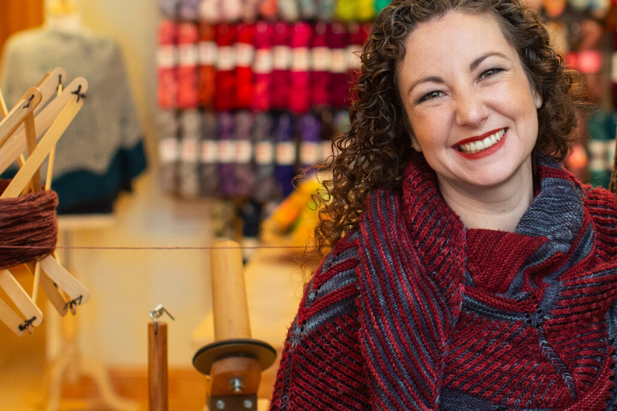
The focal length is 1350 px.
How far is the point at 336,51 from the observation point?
5049mm

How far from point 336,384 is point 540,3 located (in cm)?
345

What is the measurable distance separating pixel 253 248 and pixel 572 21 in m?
3.00

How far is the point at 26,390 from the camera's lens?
555 centimetres

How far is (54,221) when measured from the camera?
1.78 m

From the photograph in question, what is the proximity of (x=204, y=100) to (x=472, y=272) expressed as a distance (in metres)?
3.58

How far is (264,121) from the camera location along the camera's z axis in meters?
5.14

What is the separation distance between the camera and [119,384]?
3413 mm

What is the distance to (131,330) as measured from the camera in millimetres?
2305

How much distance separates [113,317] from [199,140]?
2.91 meters

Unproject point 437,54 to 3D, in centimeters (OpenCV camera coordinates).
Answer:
(16, -19, 168)

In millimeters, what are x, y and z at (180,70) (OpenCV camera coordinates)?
(-475, -508, 5128)

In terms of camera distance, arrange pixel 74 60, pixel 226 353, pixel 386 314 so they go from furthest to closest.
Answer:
pixel 74 60, pixel 226 353, pixel 386 314

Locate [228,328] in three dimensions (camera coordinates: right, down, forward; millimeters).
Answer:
(-121, 188, 2145)

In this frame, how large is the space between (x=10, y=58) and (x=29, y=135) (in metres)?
3.51

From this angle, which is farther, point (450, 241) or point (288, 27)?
point (288, 27)

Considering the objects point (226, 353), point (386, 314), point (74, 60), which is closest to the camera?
point (386, 314)

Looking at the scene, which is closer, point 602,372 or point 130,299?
point 602,372

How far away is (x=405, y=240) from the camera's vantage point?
5.43 feet

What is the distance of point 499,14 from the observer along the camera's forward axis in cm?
172

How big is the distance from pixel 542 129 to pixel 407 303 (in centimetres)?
37

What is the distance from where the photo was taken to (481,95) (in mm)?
1664

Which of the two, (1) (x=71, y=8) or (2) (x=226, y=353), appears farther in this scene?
(1) (x=71, y=8)
